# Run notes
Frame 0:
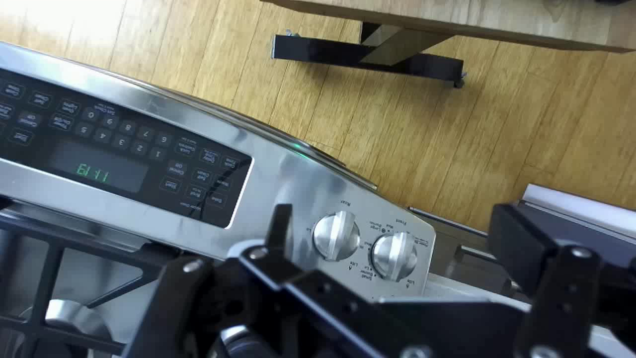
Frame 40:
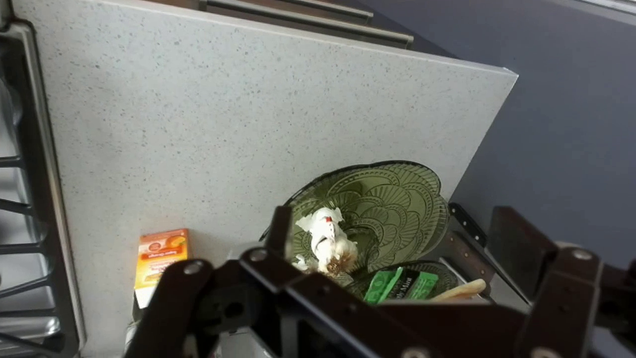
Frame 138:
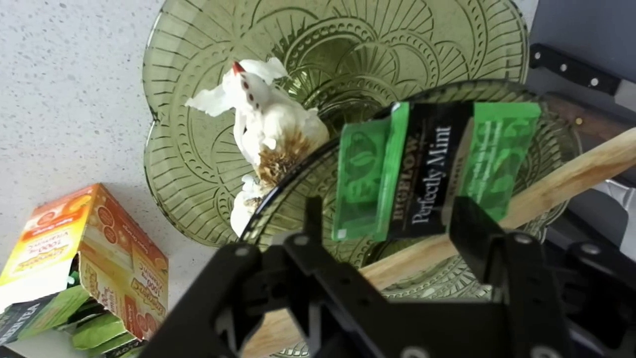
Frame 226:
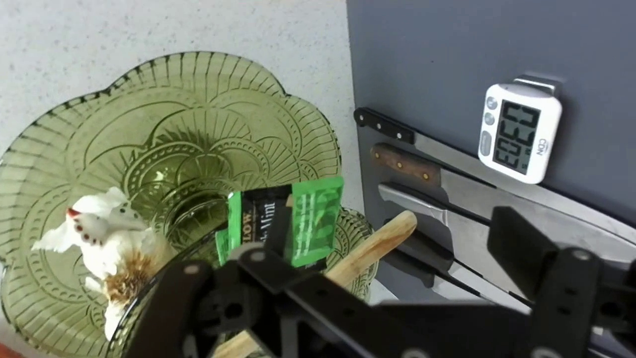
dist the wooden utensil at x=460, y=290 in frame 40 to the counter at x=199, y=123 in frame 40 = 0.401 meters
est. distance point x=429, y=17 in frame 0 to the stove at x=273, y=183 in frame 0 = 0.314 meters
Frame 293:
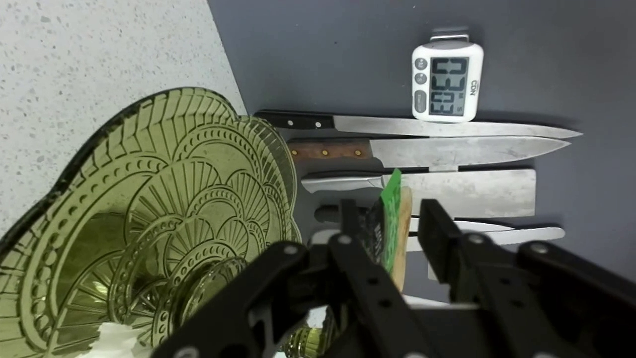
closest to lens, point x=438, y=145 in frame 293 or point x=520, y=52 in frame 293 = point x=520, y=52 in frame 293
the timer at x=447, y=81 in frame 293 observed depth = 0.348 meters
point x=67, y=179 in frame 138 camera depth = 0.356 meters
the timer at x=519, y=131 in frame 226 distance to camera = 0.307 meters
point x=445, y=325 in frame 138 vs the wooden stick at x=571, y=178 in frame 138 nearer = point x=445, y=325 in frame 138
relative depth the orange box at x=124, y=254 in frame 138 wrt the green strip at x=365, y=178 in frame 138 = 0.196 meters
